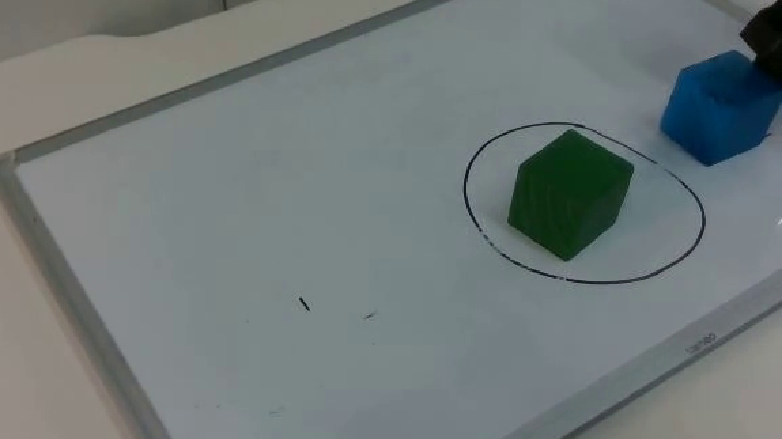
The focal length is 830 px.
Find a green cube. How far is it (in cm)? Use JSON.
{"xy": [569, 193], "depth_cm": 48.2}
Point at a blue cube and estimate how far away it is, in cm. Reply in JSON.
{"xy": [720, 108], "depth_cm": 54.5}
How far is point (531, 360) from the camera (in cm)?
46.8
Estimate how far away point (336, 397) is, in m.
0.454
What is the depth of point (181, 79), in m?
0.651
